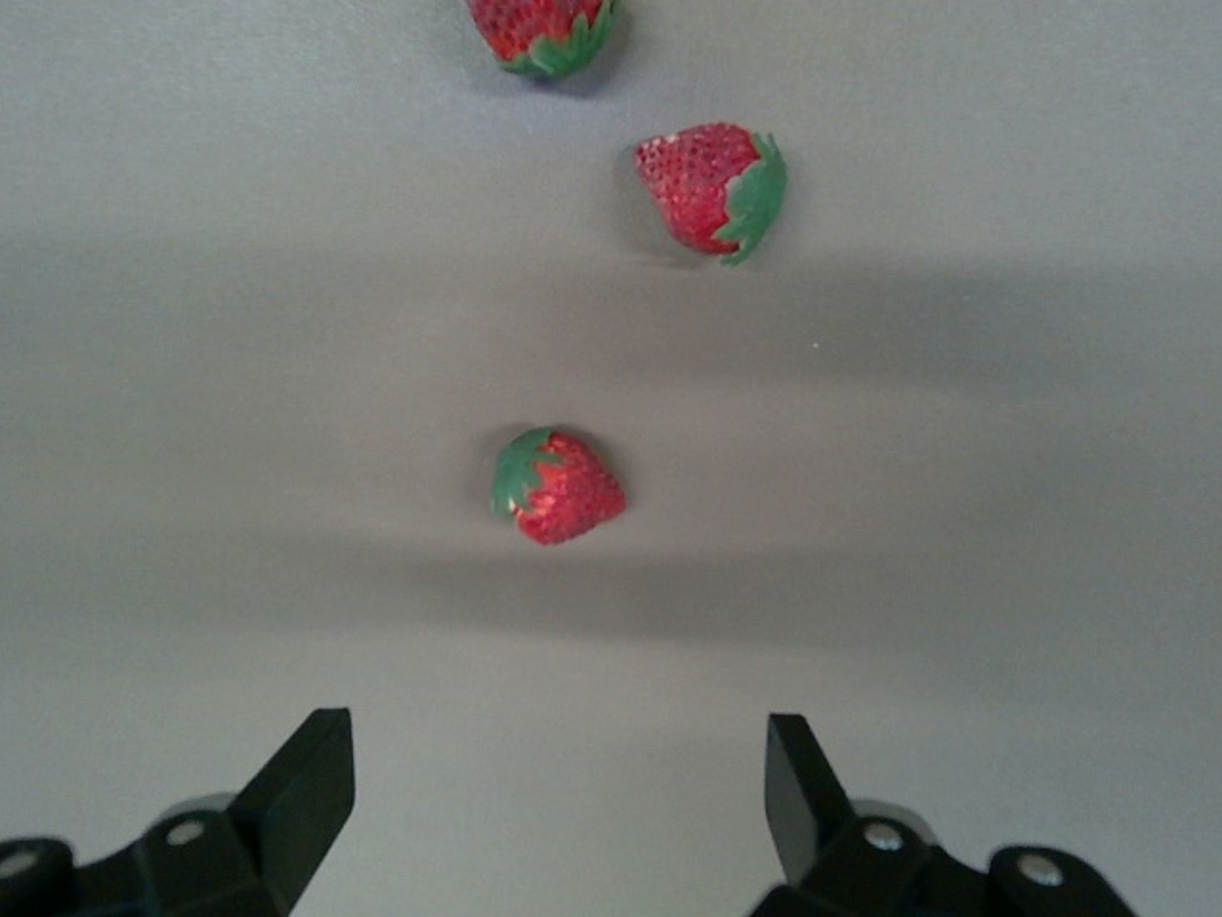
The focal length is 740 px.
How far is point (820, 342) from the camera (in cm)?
21.1
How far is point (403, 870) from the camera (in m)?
0.296
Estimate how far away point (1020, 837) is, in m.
0.286
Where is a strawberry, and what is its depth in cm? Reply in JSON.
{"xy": [715, 176], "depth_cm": 17.0}
